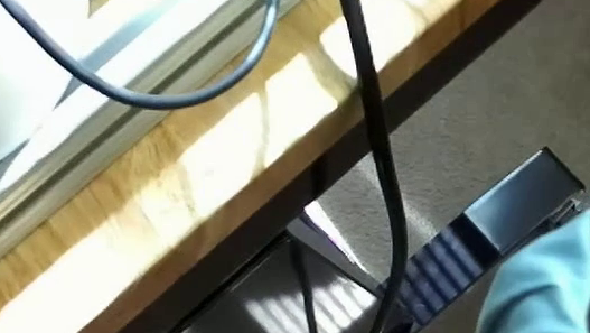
> Say the depth of point (x=446, y=267). (in centimetres) Leave out the unit.
93.0
> How far is point (x=262, y=133) from me, looking through this camera? (in centimetres) Leave out the unit.
37.8
> Which has the lower depth value, point (x=462, y=242) or point (x=142, y=252)?
point (x=142, y=252)
